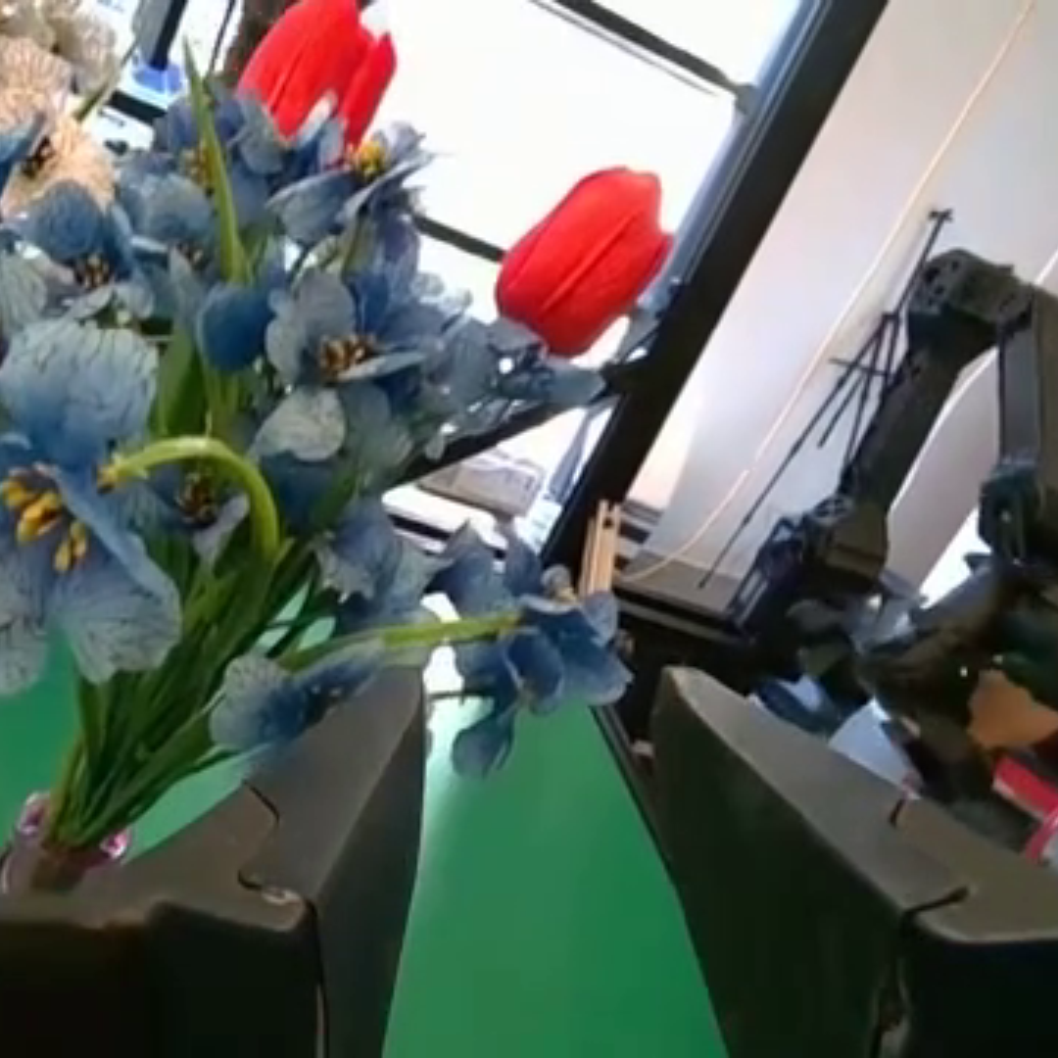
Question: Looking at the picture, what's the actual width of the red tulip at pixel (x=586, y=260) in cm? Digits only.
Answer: 2.8

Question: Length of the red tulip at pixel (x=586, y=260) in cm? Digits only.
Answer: 4.4

